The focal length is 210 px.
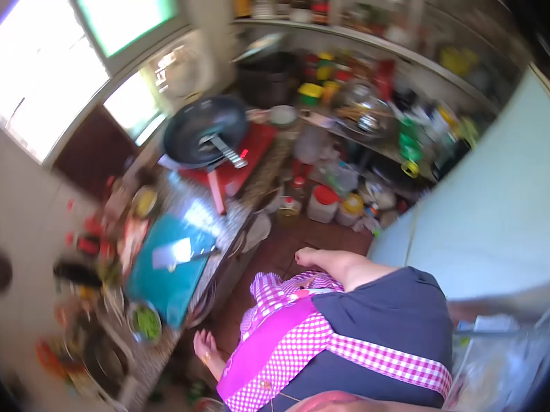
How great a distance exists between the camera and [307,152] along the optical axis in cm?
126.4

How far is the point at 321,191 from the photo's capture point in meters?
1.286

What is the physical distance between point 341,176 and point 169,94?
104.1 centimetres

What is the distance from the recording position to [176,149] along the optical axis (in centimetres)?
78.6

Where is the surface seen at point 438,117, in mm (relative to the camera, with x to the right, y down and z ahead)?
(827, -442, 747)

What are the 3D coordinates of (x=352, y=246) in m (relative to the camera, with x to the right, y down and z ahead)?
(0.546, 0.288, 1.400)

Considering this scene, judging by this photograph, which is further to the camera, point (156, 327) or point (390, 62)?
point (390, 62)

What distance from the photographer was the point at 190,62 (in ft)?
2.582

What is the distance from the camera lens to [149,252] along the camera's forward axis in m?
0.729

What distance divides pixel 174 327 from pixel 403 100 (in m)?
1.530

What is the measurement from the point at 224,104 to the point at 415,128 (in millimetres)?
923

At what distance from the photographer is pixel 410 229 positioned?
0.802 m

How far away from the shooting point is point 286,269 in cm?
147.5

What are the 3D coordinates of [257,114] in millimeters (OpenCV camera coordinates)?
(-79, -422, 907)

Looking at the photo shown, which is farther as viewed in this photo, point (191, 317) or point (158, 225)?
point (158, 225)

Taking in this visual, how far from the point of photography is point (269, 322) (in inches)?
11.38

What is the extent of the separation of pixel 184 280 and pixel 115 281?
359 mm

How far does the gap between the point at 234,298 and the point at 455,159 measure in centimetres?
144.5

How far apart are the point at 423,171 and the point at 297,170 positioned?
803 millimetres

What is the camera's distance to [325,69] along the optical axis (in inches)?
36.15
